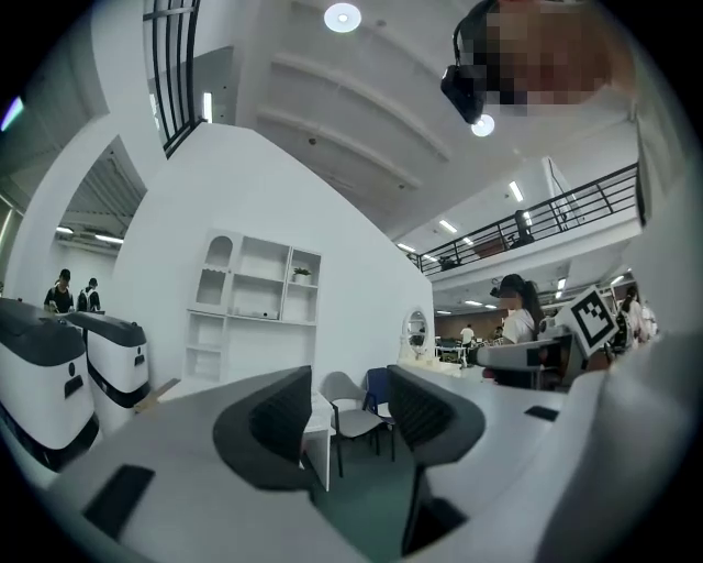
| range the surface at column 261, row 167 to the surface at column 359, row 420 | 2.92 metres. |
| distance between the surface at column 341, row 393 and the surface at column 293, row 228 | 1.76 metres. |
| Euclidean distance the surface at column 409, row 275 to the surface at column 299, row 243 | 1.65 metres. |
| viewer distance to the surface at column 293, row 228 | 1.68 metres. |
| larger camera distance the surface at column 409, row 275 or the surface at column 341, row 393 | The surface at column 409, row 275. |
